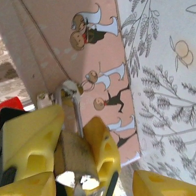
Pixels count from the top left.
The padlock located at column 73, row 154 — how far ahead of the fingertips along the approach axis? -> 1.1 centimetres
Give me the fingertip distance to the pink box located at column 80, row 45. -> 9.5 centimetres
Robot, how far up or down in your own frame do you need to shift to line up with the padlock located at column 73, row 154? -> 0.7 centimetres up
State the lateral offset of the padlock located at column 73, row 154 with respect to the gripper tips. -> 1.1 centimetres to the left
